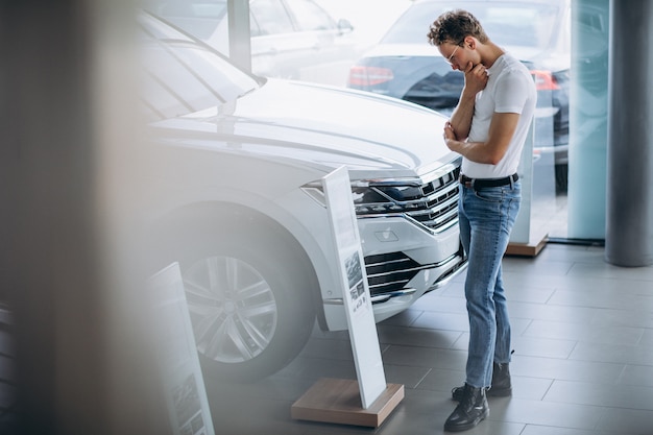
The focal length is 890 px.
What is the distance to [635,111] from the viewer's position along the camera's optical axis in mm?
5781

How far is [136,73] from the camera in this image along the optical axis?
1.51m

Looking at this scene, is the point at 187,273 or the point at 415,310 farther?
the point at 415,310

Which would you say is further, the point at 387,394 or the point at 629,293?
the point at 629,293

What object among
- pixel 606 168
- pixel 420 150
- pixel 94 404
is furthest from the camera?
pixel 606 168

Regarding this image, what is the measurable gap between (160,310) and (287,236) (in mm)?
1506

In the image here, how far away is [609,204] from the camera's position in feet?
19.7

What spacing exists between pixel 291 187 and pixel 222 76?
1.13m

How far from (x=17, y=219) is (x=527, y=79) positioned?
2.45 meters

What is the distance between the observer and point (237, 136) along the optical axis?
4059 millimetres

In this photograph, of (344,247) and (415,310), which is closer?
(344,247)

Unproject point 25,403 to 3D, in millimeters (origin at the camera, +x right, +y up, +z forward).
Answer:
(-476, -293, 1408)

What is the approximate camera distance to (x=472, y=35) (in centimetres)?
340

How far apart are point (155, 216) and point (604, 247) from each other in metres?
3.65

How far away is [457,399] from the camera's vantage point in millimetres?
3820

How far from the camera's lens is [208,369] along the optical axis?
4.09 metres

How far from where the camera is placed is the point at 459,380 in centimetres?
407

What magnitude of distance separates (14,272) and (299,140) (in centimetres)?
286

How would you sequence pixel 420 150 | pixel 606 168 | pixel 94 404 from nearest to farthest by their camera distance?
pixel 94 404, pixel 420 150, pixel 606 168

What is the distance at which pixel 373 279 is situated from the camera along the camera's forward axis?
4.02m

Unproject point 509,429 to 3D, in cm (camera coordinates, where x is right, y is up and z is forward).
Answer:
(72, -83, 350)

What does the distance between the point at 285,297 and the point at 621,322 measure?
194 centimetres

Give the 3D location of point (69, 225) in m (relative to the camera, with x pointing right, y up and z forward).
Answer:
(-0.38, -0.01, 1.30)
